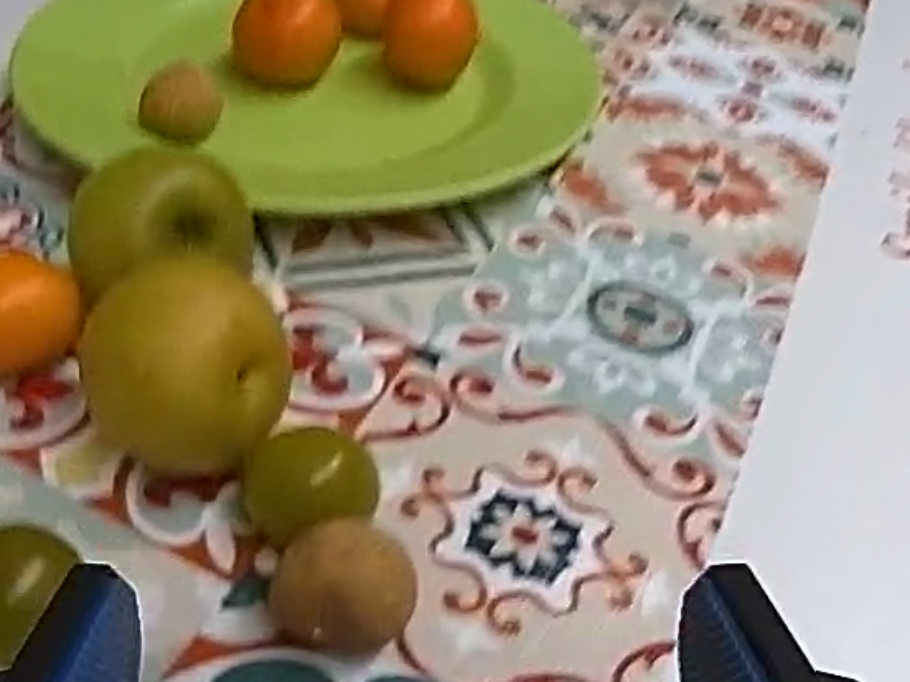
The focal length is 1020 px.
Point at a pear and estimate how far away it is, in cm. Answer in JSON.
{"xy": [182, 368], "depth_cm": 21.3}
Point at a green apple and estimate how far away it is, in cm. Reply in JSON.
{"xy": [160, 211], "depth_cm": 25.1}
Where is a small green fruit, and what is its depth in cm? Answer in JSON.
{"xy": [314, 483], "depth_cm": 21.6}
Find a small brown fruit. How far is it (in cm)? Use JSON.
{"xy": [182, 104], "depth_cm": 32.9}
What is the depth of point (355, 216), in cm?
32.7
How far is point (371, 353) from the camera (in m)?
0.280
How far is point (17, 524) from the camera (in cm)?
19.3
